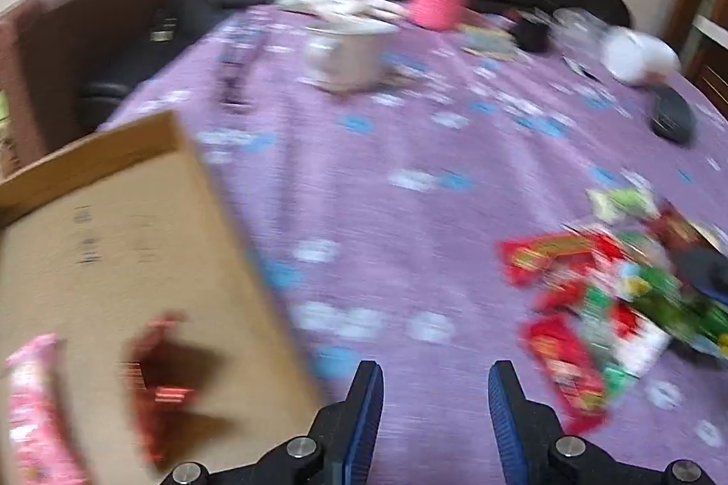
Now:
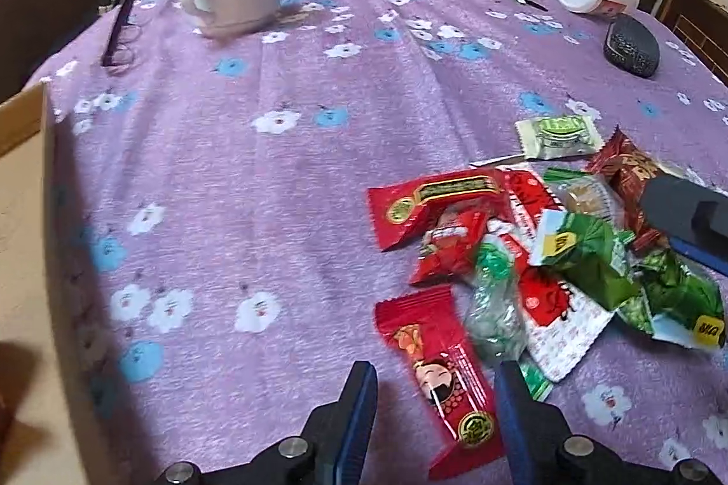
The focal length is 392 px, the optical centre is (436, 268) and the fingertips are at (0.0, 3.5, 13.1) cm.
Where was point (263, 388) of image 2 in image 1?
[444, 382]
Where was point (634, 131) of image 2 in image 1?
[676, 197]
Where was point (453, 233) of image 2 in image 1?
[568, 277]
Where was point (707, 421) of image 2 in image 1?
out of view
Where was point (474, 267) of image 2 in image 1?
[582, 301]
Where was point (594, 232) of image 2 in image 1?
[659, 279]
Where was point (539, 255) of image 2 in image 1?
[624, 293]
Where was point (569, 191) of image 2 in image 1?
[638, 249]
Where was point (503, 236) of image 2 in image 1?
[598, 280]
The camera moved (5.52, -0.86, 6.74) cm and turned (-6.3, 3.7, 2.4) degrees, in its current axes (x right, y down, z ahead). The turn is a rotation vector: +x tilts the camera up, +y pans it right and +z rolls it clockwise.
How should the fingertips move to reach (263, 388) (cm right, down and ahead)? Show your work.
Match in image 1: (444, 382)
Lens distortion: too large to triangulate
Depth ~ 12.7 cm
Right of the camera ~ -6.2 cm
Down from the camera ~ 4.3 cm
Offset = (right, down, depth) - fingertips = (-6.2, 4.3, 12.7) - (0.0, 3.5, 13.1) = (-6.2, 0.8, -0.4) cm
Between the fingers? no
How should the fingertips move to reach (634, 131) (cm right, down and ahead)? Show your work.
Match in image 1: (676, 197)
Lens distortion: too large to triangulate
Depth ~ 26.9 cm
Right of the camera ~ 15.8 cm
Down from the camera ~ -11.0 cm
Offset = (right, down, depth) - fingertips = (15.8, -11.0, 26.9) - (0.0, 3.5, 13.1) = (15.8, -14.5, 13.8) cm
Between the fingers? no
